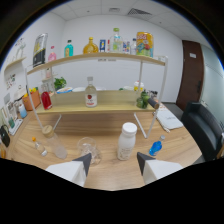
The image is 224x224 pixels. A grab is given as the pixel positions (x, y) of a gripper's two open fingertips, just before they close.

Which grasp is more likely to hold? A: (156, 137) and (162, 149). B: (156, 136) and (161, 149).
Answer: A

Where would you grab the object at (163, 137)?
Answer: [[157, 139], [161, 146]]

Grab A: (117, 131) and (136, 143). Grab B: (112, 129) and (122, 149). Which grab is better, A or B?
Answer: A

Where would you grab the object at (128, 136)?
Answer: [[117, 134], [138, 138]]

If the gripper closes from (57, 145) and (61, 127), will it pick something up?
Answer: No

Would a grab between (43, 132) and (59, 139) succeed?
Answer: Yes

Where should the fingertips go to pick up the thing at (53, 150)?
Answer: [[43, 140], [57, 131]]

